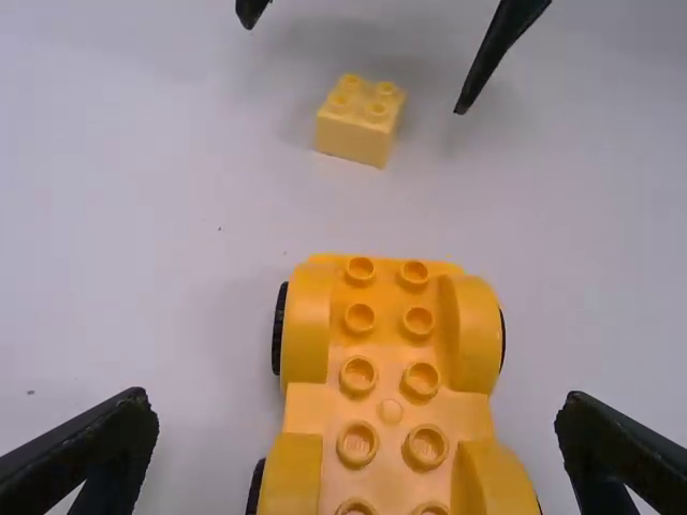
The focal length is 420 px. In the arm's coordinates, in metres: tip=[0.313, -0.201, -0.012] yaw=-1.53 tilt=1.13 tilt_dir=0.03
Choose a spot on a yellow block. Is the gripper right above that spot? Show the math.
Yellow block: pixel (360, 120)
Spot straight below the gripper: (354, 419)
Gap right in the image ≈ 0.004 m
Gap up in the image ≈ 0.119 m
Image right, in the arm's axes = (cos(yaw), sin(yaw)) = (cos(-1.53), sin(-1.53)) = (0.041, -0.999)
Image up, in the arm's axes = (-sin(yaw), cos(yaw)) = (0.999, 0.041)
Move = gap right × image right + gap up × image up = 0.004 × (0.041, -0.999) + 0.119 × (0.999, 0.041) = (0.119, 0.001) m
Goal = tip + move = (0.313, -0.201) + (0.119, 0.001) = (0.432, -0.200) m
Length of the move = √(0.119² + 0.001²) = 0.119 m
Lined up (within 0.02 m)? 0.119 ≥ 0.02, so no
